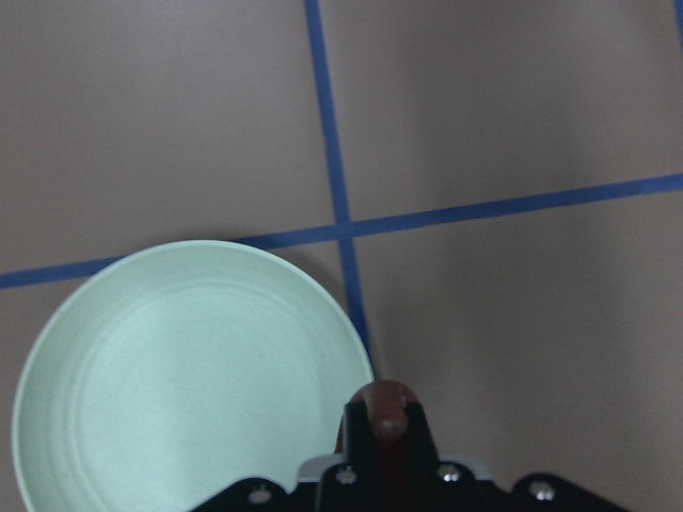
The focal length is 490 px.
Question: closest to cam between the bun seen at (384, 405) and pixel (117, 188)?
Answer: bun seen at (384, 405)

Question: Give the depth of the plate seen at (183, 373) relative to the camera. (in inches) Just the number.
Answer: 11.8

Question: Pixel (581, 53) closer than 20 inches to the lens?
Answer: Yes.

